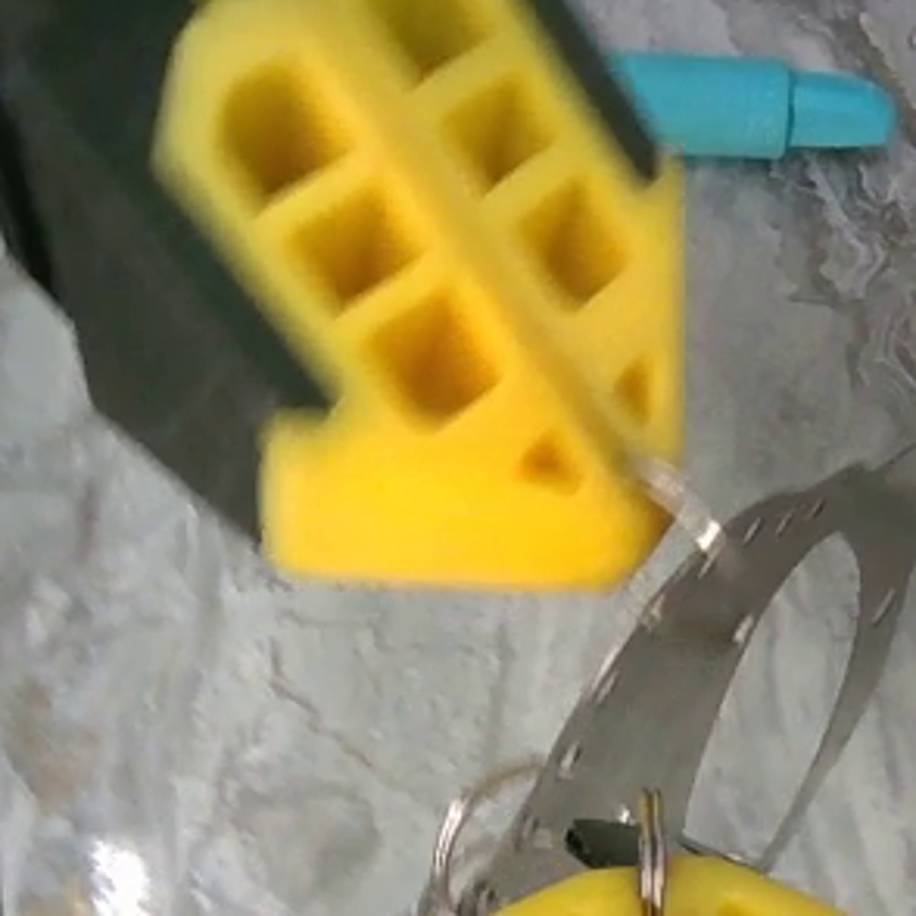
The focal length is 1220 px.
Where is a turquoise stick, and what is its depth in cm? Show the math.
Pixel: (746, 107)
Edges: (753, 57), (753, 160)
Apparent size = 160 - 57 = 103 px
Physical size ≈ 3.3 cm
Distance = focal length · physical size / apparent size = 1220 · 3.3 / 103 = 39.1 cm
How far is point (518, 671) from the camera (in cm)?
31.5
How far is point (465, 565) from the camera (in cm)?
12.0
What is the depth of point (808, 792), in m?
0.294
